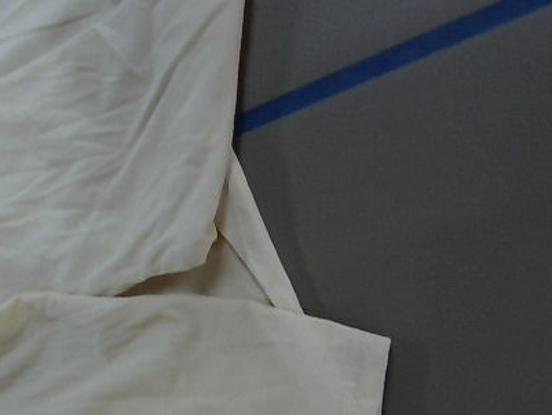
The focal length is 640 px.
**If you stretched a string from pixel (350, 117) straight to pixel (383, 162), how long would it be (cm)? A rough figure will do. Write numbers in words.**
three centimetres

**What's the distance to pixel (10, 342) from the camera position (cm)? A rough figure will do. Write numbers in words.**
thirty-five centimetres

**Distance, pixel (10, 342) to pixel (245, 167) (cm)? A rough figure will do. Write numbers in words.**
seventeen centimetres

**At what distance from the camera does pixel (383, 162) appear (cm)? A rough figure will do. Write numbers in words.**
thirty-one centimetres

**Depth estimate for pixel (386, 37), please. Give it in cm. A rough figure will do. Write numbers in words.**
thirty-one centimetres

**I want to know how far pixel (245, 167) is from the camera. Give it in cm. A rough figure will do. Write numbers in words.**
thirty-two centimetres

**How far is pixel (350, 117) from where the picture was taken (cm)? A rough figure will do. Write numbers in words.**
thirty-one centimetres

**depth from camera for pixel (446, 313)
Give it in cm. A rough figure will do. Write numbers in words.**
thirty centimetres

